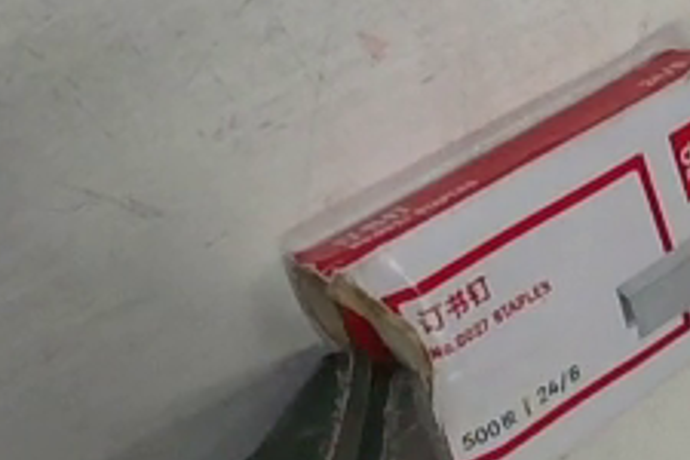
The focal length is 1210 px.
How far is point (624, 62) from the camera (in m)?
0.170
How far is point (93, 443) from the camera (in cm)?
13.5
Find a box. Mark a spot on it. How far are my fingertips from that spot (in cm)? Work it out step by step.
Where the fingertips would meet: at (370, 392), depth ≈ 14.9 cm
Box: at (578, 253), depth ≈ 15.5 cm
Ahead = object depth − fingertip depth = 15.5 − 14.9 = 0.6 cm
Right of the fingertips ≈ 2.6 cm
Down from the fingertips ≈ -1.7 cm
Distance = √(ahead² + right² + down²) = √(0.6² + 2.6² + (-1.7)²) = 3.2 cm
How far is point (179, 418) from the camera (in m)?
0.140
